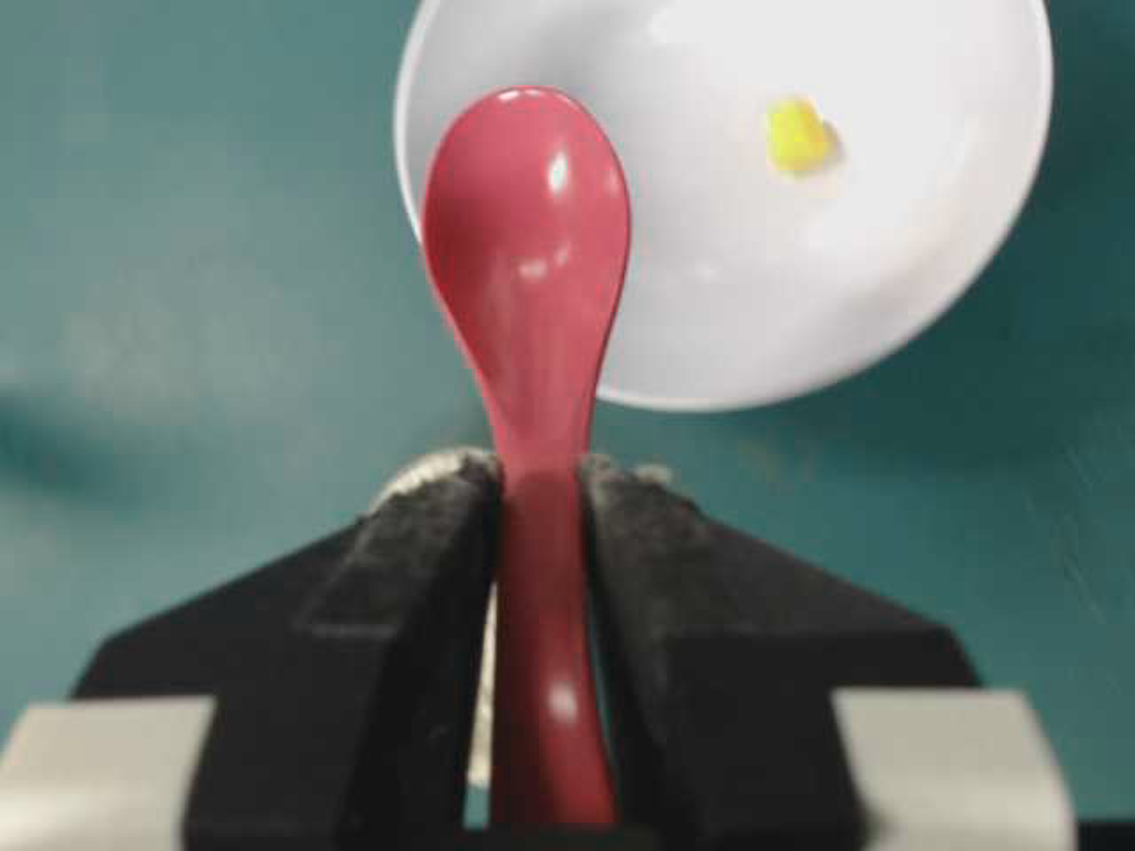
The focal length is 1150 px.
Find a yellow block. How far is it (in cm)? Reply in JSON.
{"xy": [797, 135], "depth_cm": 30.3}
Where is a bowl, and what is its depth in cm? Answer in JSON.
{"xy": [923, 266], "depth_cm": 27.4}
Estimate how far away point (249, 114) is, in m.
0.378
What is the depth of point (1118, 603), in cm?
29.3
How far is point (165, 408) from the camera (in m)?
0.372
